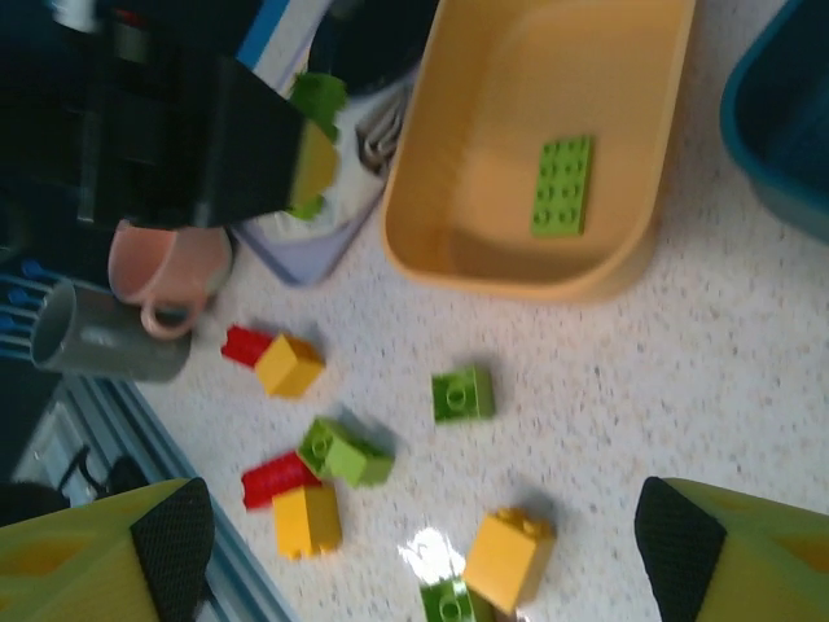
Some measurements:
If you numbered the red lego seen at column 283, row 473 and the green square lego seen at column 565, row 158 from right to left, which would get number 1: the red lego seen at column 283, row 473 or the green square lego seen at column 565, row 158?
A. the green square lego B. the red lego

A.

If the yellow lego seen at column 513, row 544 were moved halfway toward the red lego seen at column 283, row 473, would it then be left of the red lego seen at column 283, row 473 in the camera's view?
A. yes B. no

B.

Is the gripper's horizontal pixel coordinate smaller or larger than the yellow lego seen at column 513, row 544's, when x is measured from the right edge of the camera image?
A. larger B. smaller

A.

